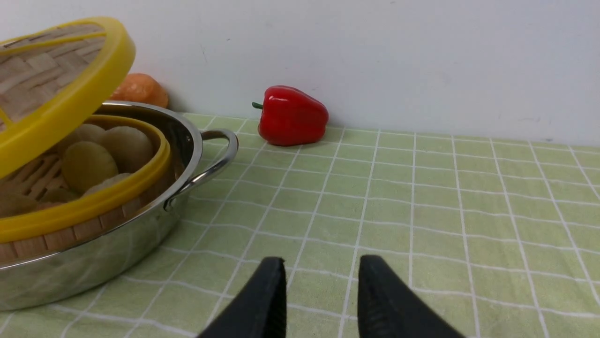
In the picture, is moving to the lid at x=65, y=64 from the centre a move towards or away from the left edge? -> Towards.
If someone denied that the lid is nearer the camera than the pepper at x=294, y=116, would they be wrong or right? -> Wrong.
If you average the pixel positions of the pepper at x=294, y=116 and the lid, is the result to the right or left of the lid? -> Right.
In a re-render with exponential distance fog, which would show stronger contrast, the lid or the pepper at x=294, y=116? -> The lid.
